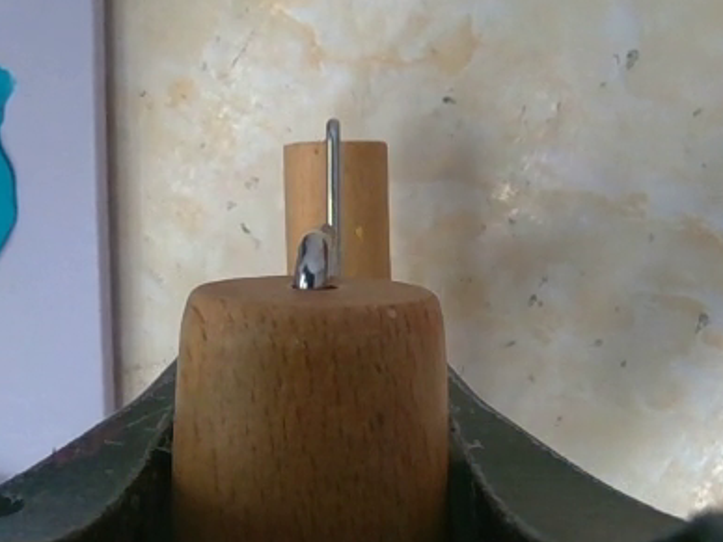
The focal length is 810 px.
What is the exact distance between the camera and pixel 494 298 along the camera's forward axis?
0.28 metres

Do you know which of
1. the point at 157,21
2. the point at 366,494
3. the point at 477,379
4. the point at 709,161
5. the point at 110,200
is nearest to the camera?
the point at 366,494

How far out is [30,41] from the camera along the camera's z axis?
34.1 centimetres

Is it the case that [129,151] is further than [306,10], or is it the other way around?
[129,151]

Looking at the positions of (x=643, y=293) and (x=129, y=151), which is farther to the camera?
(x=129, y=151)

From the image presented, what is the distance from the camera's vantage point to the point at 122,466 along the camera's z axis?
3.29 inches

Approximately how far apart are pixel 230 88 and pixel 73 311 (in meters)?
0.12

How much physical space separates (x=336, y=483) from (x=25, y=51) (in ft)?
1.05

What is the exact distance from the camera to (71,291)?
0.35m

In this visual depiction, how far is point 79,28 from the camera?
329 mm

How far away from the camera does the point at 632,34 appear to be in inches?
9.80

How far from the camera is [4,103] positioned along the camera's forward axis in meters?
0.35

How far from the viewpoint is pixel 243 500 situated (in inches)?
2.98

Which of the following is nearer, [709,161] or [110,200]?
[709,161]

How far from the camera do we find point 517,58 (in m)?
0.26

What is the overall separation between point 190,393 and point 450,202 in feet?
0.65

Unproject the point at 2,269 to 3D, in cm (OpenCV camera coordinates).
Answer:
(-16.5, -0.1, 36.4)

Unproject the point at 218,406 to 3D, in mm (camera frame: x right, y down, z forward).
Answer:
(-16, 15, 88)

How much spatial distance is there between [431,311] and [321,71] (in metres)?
0.21

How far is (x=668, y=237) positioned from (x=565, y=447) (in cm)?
7.8

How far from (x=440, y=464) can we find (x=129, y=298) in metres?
0.27

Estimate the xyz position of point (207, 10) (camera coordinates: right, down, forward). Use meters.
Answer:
(-0.060, -0.101, 0.306)

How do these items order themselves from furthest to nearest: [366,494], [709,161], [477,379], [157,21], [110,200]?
[110,200]
[157,21]
[477,379]
[709,161]
[366,494]
